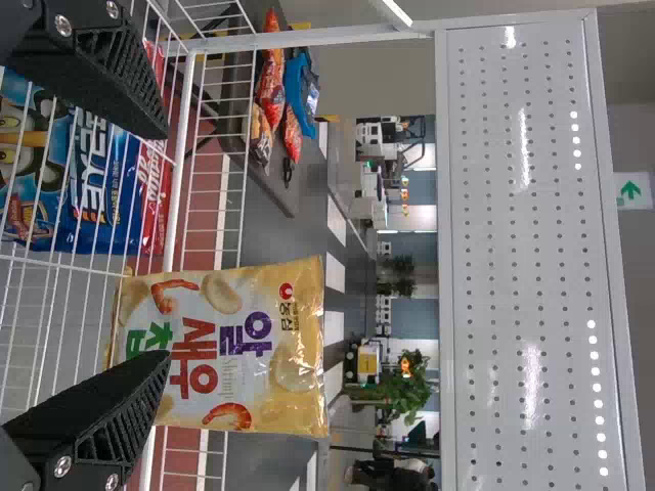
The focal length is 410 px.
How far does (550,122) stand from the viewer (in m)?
0.469

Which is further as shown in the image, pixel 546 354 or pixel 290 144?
pixel 290 144

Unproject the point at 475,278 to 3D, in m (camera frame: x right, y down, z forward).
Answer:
(0.159, 0.040, 0.448)

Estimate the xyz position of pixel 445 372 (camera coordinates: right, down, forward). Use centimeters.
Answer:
(12.3, 14.1, 43.5)

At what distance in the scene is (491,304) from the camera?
440 millimetres

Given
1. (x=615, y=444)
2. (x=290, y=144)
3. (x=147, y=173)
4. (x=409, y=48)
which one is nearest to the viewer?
(x=615, y=444)

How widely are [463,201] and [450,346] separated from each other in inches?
6.52

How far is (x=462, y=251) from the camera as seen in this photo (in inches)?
17.96

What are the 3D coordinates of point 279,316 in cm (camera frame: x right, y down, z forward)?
(-5.3, 7.6, 41.4)

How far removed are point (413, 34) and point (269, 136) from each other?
817mm

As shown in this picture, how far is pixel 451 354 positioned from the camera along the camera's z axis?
43.7 centimetres

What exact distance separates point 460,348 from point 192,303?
0.945 ft

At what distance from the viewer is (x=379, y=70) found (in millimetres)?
2132

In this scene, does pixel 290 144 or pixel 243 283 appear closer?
pixel 243 283

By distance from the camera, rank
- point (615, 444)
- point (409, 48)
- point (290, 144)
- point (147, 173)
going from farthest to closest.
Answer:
point (409, 48) > point (290, 144) > point (147, 173) > point (615, 444)

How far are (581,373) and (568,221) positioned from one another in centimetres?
16.3

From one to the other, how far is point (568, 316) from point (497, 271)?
85mm

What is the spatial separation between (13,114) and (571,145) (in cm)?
62.6

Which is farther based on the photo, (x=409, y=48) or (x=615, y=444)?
(x=409, y=48)

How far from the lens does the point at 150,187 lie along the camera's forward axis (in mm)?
515

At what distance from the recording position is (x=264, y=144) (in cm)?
124.3

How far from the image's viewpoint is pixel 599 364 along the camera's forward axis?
1.352ft

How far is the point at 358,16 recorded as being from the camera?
185.4 cm
